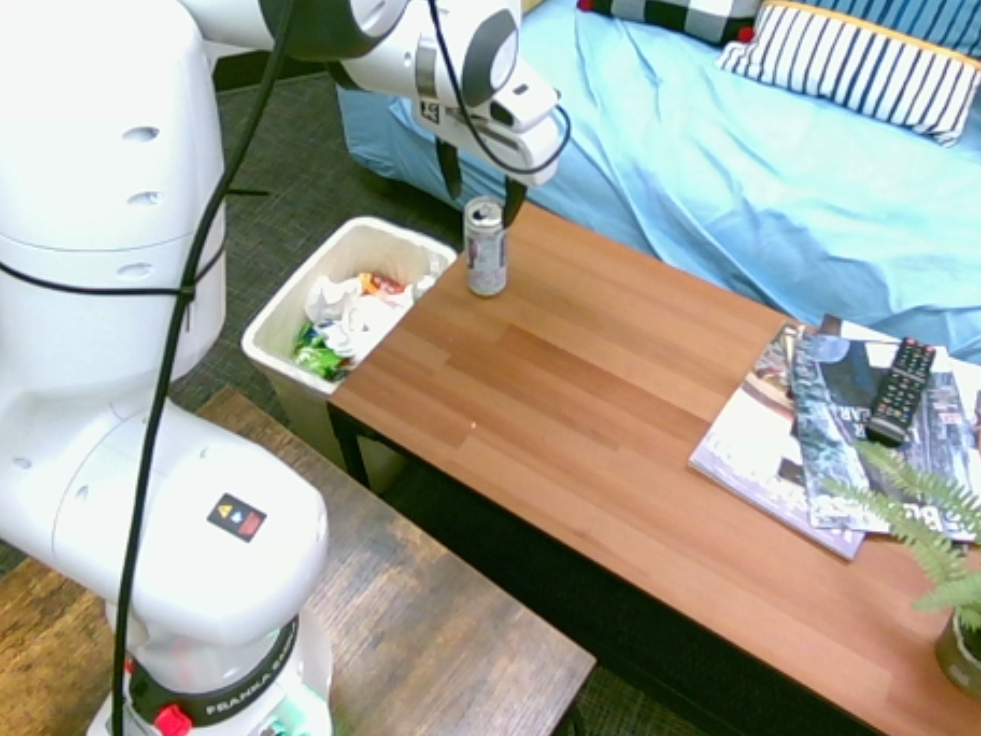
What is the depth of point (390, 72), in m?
0.80
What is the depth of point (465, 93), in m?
0.79
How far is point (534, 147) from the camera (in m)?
0.91
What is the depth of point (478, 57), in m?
0.78
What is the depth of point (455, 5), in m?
0.79
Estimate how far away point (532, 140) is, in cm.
90.7
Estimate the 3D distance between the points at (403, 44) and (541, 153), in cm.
20.8
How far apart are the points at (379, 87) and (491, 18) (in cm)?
12.5
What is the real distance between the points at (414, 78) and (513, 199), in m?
0.25
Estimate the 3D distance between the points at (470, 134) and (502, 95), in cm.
9.3
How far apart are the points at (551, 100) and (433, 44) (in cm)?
17.8
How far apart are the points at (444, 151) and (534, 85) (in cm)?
17.5
